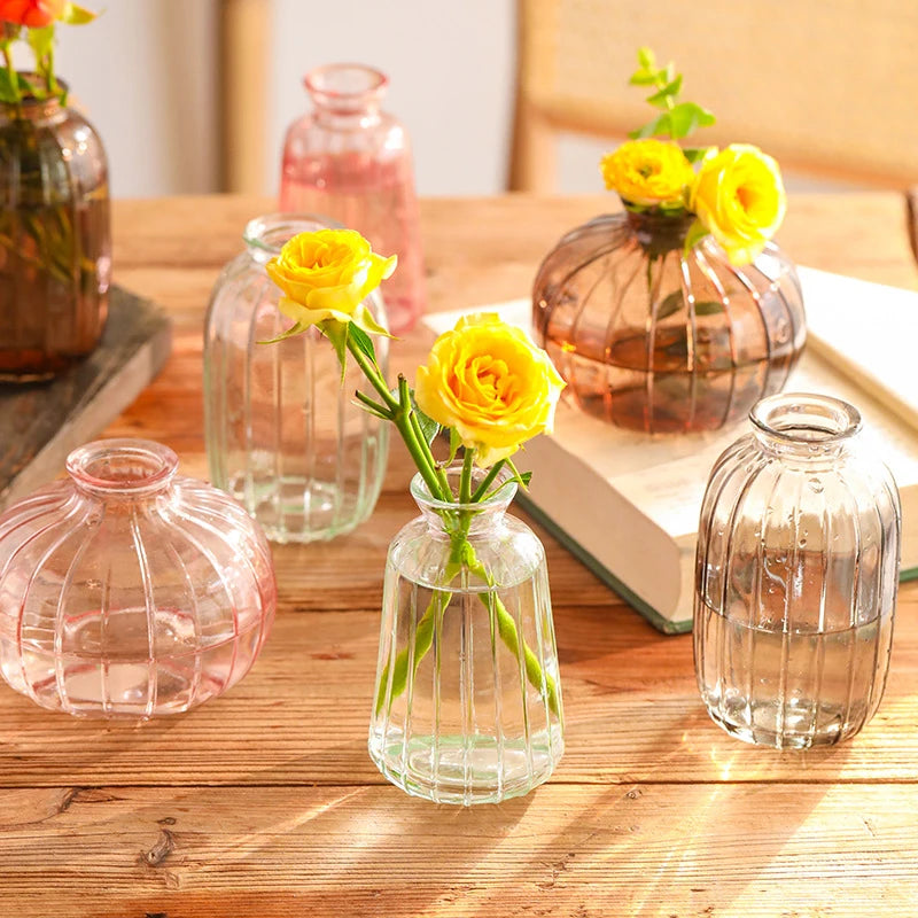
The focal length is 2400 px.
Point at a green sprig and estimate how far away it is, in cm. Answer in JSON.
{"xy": [668, 102], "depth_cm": 91.0}
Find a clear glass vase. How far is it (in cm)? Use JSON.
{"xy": [798, 576], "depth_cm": 79.5}
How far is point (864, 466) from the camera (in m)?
0.792
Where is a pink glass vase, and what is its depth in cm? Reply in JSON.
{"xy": [358, 177], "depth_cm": 109.2}
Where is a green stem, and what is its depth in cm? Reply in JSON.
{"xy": [420, 633], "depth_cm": 77.0}
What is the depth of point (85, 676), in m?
0.812
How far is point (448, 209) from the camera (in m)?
1.252
